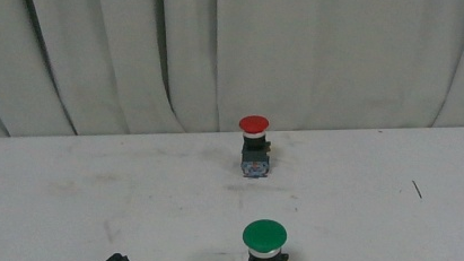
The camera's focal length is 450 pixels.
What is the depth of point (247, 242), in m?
0.38
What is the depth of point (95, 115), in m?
0.69
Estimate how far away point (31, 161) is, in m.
0.65
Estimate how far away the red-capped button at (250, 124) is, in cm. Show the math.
Real size ≈ 3.6 cm
Opposite edges: (239, 124), (268, 124)
Size in pixels = 268 − 239 = 29 px
Depth = focal length × real size / size in pixels = 450 × 3.6 / 29 = 55.9 cm
